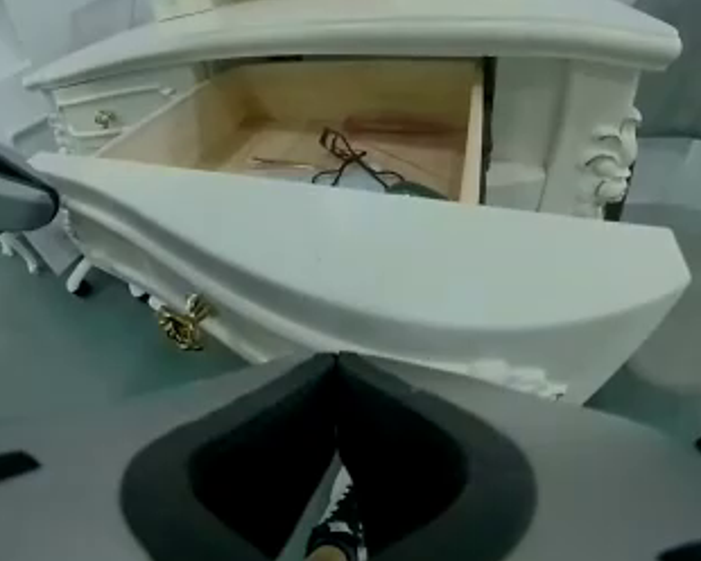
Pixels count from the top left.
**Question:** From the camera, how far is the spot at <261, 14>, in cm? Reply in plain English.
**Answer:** It's roughly 31 cm from the lens.

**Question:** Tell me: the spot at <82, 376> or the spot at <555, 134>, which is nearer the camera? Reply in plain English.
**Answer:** Closer: the spot at <555, 134>

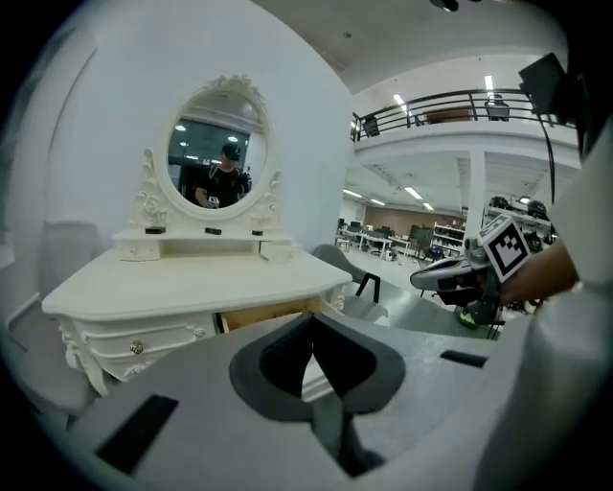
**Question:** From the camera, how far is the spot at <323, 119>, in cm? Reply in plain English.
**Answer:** It's roughly 77 cm from the lens.

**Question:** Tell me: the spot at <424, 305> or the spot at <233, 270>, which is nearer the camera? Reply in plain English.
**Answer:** Closer: the spot at <233, 270>

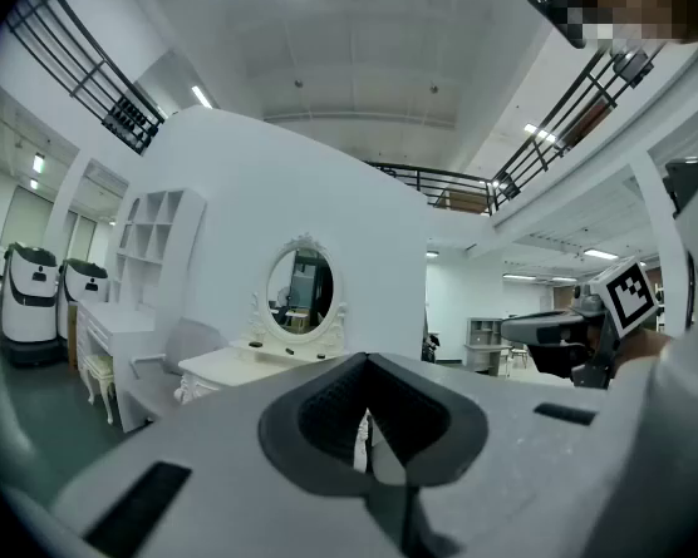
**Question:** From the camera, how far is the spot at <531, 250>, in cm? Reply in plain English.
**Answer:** It's roughly 284 cm from the lens.

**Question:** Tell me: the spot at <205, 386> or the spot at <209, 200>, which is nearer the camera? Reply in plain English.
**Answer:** Closer: the spot at <205, 386>

